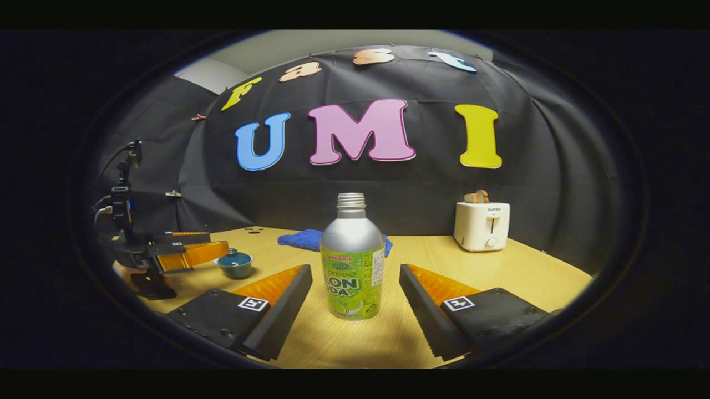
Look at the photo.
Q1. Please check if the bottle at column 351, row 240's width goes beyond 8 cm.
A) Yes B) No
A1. B

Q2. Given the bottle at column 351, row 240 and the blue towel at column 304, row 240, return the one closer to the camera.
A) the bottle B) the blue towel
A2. A

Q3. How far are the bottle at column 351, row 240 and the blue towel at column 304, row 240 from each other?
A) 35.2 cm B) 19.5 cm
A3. A

